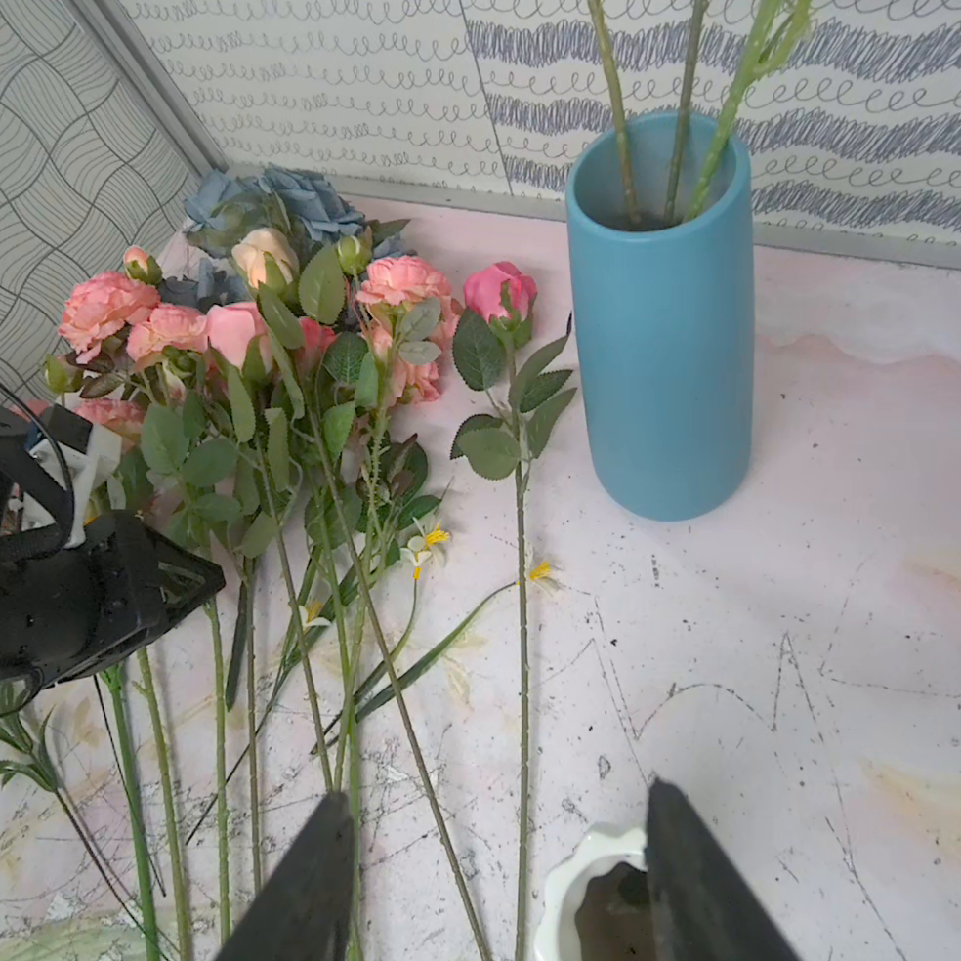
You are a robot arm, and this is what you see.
If you push the blue vase at 658,285 sideways from its left side, as seen from the camera, does it move toward the gripper or away from the gripper?
1) away from the gripper
2) toward the gripper
-> 1
To stretch a string straight from the camera to one object, which needs the shorter string, the pink rosebud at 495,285 or the small white vase at 612,847?
1) the small white vase
2) the pink rosebud
-> 1
Would the lens need a shorter focus distance for the pink rosebud than for the blue vase at 658,285?
1) no
2) yes
-> 1
Hand placement for shoving the blue vase at 658,285 away from the gripper: right or left side of it, from the camera's view?
1) left
2) right
-> 1
